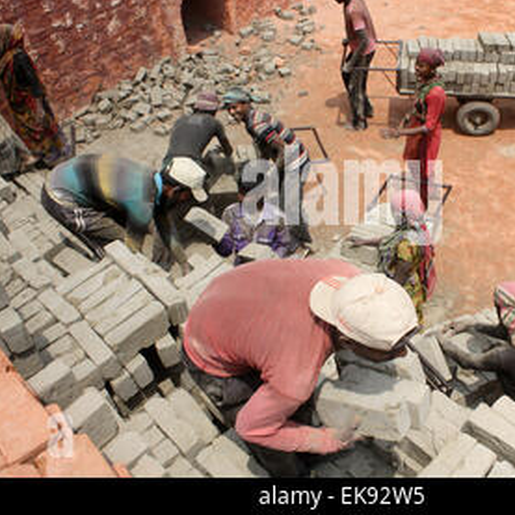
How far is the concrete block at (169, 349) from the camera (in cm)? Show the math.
Opposite edges: (167, 333), (167, 368)
Physical size ≈ 26.0 cm
Size in pixels = 368 − 333 = 35 px
Focal length ≈ 560 px
Depth = focal length × physical size / size in pixels = 560 × 26.0 / 35 = 416.0 cm
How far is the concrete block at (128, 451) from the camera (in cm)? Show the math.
Opposite edges: (111, 462), (141, 434)
Physical size ≈ 24.1 cm
Size in pixels = √((141 − 111)² + (462 − 434)²) = 41 px
Depth = focal length × physical size / size in pixels = 560 × 24.1 / 41 = 329.2 cm
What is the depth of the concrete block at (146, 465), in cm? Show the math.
Opposite edges: (130, 470), (166, 470)
Physical size ≈ 20.6 cm
Size in pixels = 166 − 130 = 36 px
Depth = focal length × physical size / size in pixels = 560 × 20.6 / 36 = 320.4 cm
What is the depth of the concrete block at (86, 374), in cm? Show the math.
Opposite edges: (82, 361), (100, 388)
Physical size ≈ 21.5 cm
Size in pixels = √((100 − 82)² + (388 − 361)²) = 32 px
Depth = focal length × physical size / size in pixels = 560 × 21.5 / 32 = 376.2 cm
